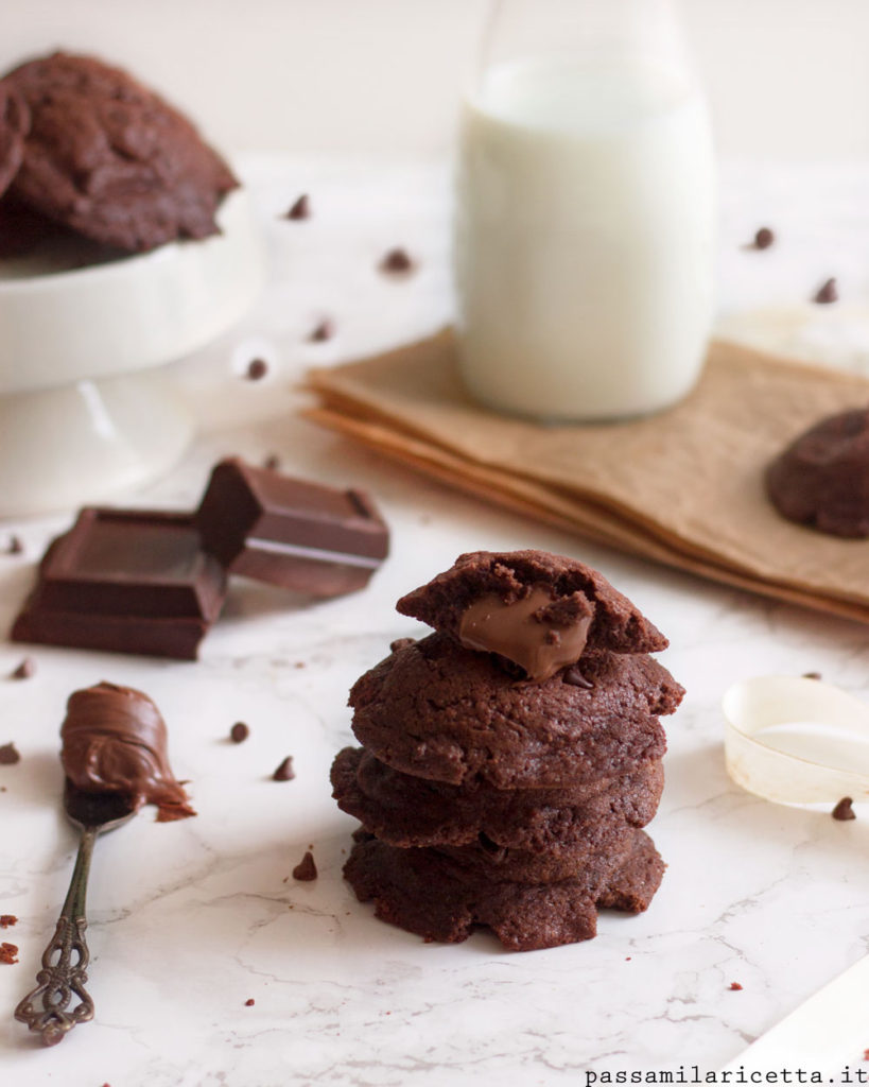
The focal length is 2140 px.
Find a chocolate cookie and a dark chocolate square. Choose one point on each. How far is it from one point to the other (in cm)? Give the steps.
Chocolate cookie: at (509, 715), depth ~ 43.3 cm
Dark chocolate square: at (291, 530), depth ~ 56.5 cm
Difference in the image plane ~ 6.6 cm
Depth difference = 56.5 - 43.3 = 13.2 cm
Total distance = sqrt(difference in the image plane**2 + depth difference**2) = sqrt(6.6**2 + 13.2**2) = 14.8 cm
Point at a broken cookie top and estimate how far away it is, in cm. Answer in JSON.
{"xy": [532, 608], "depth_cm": 43.6}
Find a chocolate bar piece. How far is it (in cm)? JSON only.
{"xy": [125, 586], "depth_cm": 55.4}
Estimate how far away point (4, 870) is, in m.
0.471
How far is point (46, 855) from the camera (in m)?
0.476
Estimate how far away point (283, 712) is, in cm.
53.2
